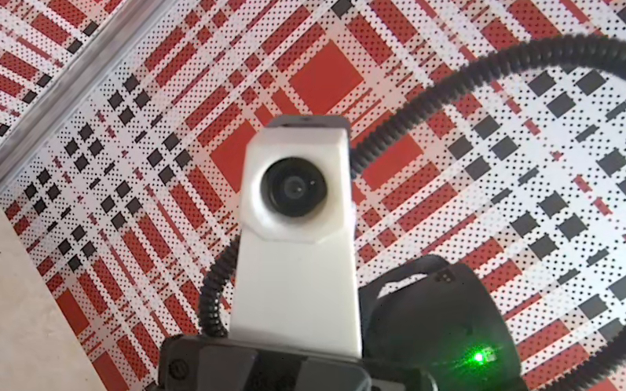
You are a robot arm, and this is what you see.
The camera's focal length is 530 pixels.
Please tell me the depth of the spot at pixel (244, 27) as seen from the camera. Round it.
That's 30 in.
Please tell me the depth of the spot at pixel (521, 230) as seen from the camera. Round it.
That's 28 in.
Please tell me the depth of the spot at pixel (482, 167) as seen from the camera. Round it.
That's 28 in.
Please tell me the depth of the spot at pixel (342, 47) as seen from the camera. Round it.
That's 29 in.
Please tell me the depth of the spot at pixel (349, 299) as seen from the camera. Round it.
That's 7 in.
Please tell me the depth of the spot at pixel (254, 89) as seen from the camera. Round it.
That's 30 in.
Estimate how far from the lens the spot at pixel (181, 275) is. Round it.
29 in.
Could you work out the distance between the spot at pixel (349, 299) and the spot at pixel (244, 27)? Round it.
Approximately 25 in.
